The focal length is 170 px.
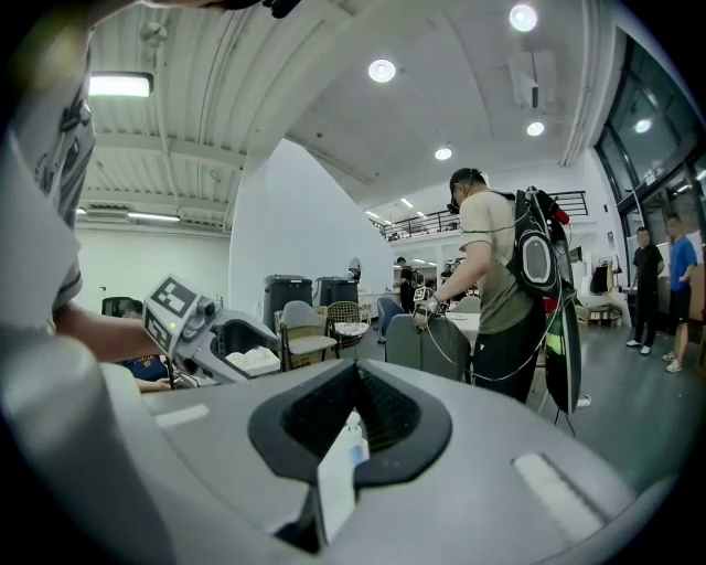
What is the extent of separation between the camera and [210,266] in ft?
11.041

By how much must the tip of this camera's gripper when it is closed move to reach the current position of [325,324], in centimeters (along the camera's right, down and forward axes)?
(-32.5, 43.2, 152.1)

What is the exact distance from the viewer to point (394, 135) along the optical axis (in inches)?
156.54

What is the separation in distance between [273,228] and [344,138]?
424.1 centimetres

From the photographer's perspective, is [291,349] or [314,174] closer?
[291,349]

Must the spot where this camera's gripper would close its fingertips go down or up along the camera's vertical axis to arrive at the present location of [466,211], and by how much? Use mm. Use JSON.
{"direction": "up", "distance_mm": 309}

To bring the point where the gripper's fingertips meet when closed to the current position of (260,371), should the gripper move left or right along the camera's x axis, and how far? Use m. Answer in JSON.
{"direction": "left", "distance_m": 0.561}

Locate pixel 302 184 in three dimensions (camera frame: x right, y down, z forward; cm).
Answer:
(-98.6, -162.9, 262.1)

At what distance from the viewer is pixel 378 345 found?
2.439m

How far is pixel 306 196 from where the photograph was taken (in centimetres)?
267.0

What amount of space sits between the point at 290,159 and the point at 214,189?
1.443 m

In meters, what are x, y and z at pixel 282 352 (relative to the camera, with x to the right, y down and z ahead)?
(-0.676, 0.673, 1.329)

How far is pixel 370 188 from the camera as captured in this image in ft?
20.503

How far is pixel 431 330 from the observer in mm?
690

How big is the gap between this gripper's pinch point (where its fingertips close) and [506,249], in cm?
67.0

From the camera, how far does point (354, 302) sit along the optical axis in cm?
258.7

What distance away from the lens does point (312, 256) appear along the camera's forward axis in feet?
9.058

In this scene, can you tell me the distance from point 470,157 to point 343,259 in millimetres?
5167

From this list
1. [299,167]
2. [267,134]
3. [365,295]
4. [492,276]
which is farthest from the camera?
[365,295]

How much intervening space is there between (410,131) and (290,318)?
5.562m

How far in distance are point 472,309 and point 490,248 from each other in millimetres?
1651

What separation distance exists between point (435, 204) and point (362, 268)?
4247mm

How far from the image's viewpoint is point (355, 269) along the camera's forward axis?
11.708 feet

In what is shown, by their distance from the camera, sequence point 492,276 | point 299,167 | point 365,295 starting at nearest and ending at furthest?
point 492,276 < point 299,167 < point 365,295

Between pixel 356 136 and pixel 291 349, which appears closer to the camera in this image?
pixel 291 349

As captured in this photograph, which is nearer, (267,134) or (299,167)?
(267,134)

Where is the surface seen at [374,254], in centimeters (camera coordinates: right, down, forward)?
(39.9, -57.9, 414.5)
